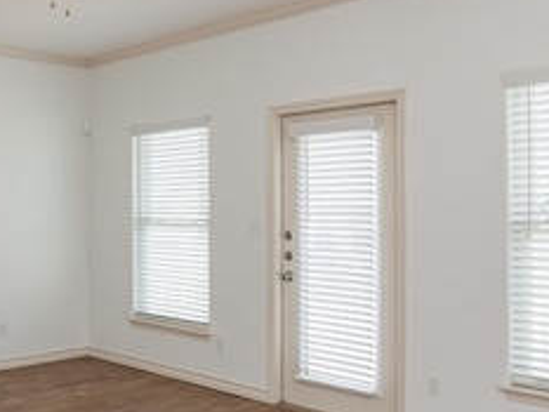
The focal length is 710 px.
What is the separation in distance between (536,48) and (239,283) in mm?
2583

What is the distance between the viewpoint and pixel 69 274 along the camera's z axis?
653 centimetres

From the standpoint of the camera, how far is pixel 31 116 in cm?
623

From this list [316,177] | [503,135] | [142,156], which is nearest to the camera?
[503,135]

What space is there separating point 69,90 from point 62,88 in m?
0.08

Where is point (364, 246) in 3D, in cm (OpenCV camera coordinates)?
(54, 26, 484)

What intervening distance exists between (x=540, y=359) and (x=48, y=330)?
413cm

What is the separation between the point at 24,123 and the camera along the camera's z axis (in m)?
6.17

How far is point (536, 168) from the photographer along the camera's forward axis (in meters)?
4.17

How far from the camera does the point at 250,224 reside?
543 cm

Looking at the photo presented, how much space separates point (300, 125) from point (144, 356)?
2.52m

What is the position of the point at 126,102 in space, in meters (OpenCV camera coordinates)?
(-1.38, -0.95, 6.36)

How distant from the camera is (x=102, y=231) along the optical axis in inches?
260

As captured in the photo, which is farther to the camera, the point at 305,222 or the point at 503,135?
the point at 305,222

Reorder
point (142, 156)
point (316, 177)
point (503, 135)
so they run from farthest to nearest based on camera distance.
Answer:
point (142, 156) > point (316, 177) > point (503, 135)

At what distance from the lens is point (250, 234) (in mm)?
5438

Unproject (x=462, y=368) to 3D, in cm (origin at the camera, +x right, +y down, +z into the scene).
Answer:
(104, 94, 439)

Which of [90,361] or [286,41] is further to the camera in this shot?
[90,361]

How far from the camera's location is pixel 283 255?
527 cm

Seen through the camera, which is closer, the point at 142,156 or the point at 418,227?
the point at 418,227

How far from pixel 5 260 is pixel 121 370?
4.66 feet

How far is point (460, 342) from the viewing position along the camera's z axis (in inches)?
173

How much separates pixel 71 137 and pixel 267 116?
2.26 metres
